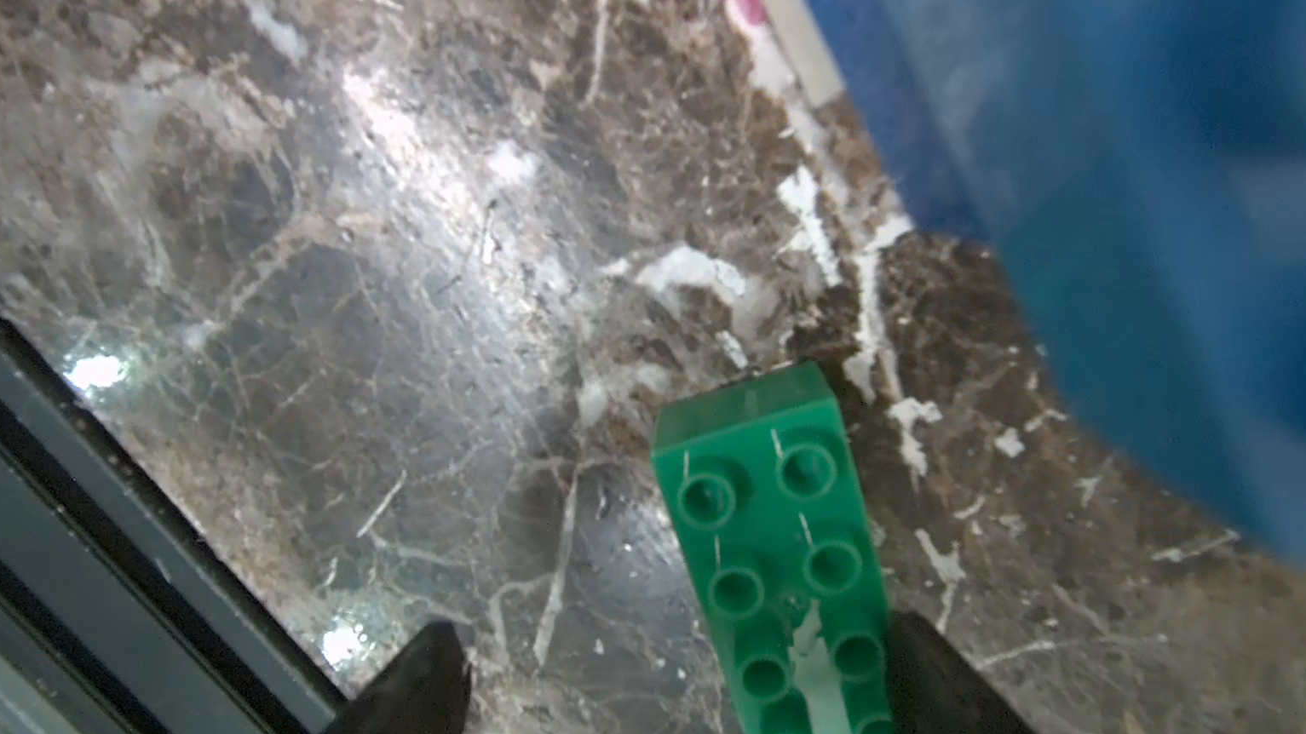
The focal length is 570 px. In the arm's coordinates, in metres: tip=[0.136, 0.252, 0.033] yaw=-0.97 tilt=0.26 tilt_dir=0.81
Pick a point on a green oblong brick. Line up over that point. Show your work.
Green oblong brick: pixel (779, 585)
Spot straight below the gripper: (683, 561)
Gap right in the picture ≈ 0.017 m
Gap up in the picture ≈ 0.010 m, after correcting for the viewing angle (in raw pixels, the point is below the landing spot)
Picture right, in the arm's axes = (cos(yaw), sin(yaw)) = (cos(-0.97), sin(-0.97)) = (0.565, -0.825)
Picture up, in the arm's axes = (-sin(yaw), cos(yaw)) = (0.825, 0.565)
Move = gap right × picture right + gap up × picture up = 0.017 × (0.565, -0.825) + 0.010 × (0.825, 0.565) = (0.018, -0.008) m
Target = tip + move = (0.136, 0.252) + (0.018, -0.008) = (0.154, 0.244) m
Length of the move = √(0.018² + (-0.008)²) = 0.01970 m
Lined up to begin with (within 0.02 m)? 0.01970 < 0.02, so yes
